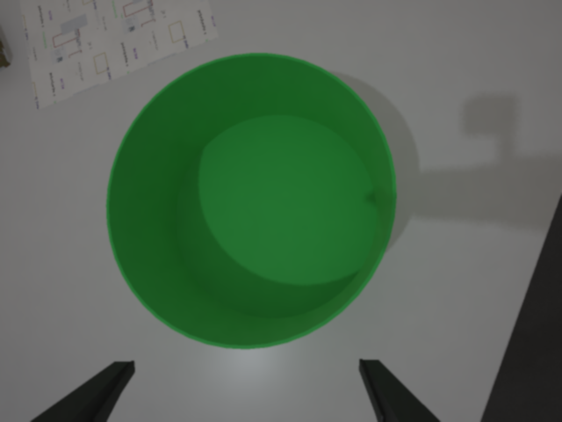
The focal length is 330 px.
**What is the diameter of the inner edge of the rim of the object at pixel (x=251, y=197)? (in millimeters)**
~249 mm.

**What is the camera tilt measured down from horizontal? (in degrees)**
~77 deg.

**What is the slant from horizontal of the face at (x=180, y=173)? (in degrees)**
~89 deg.

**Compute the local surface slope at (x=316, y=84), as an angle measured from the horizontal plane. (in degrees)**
~90 deg.

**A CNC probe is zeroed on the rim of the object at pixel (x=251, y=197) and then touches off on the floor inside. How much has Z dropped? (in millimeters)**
~124 mm.

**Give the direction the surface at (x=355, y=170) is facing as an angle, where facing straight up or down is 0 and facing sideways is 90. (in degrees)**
~0 deg.

